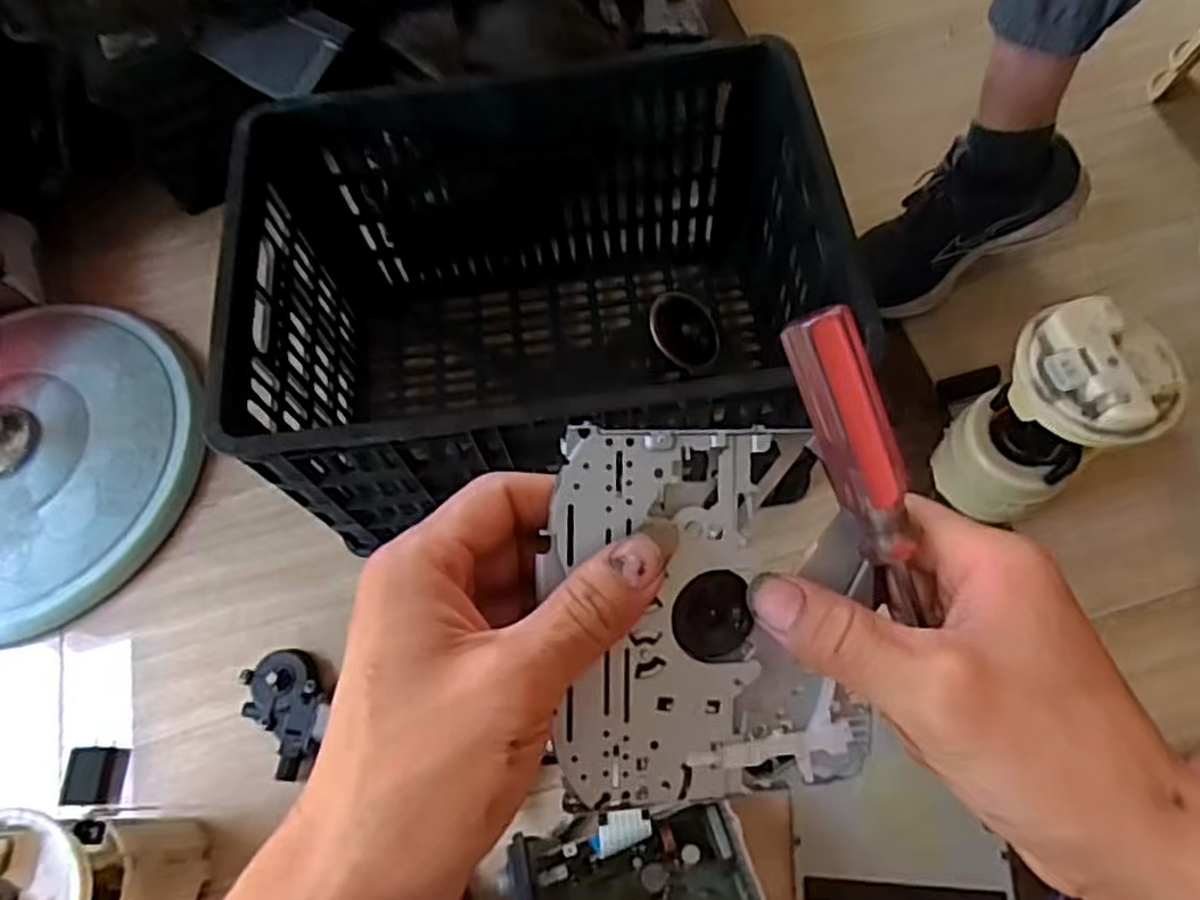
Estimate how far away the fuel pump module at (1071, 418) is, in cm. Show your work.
Edge pixels: (933, 479), (1169, 342)
True size ≈ 24.0 cm
Apparent size = sqrt((1169 - 933)^2 + (479 - 342)^2) = 273 px
Focal length ≈ 770 px
Depth = focal length * true size / apparent size = 770 * 24.0 / 273 = 67.7 cm
